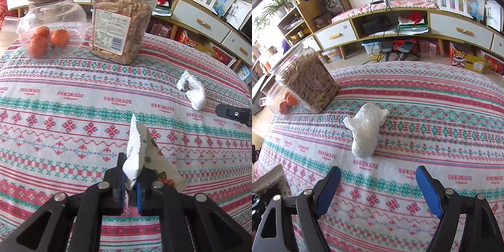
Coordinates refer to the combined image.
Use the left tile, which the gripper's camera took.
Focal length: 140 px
### What's the z-distance of the tissue @ <193, 91> from the camera, in inches? Roughly is fine.
9

### What's the z-distance of the point at <220, 177> from the camera, in inches? Roughly is fine.
8

### please estimate depth for the torn snack wrapper @ <136, 155>
Use inches. Roughly is fine.
4

### Which sits further from the lens, the point at <84, 74> or the patterned tablecloth @ <45, 125>?
point at <84, 74>

### farther from camera: the point at <125, 83> than the point at <11, 149>? Reply YES or NO.
YES

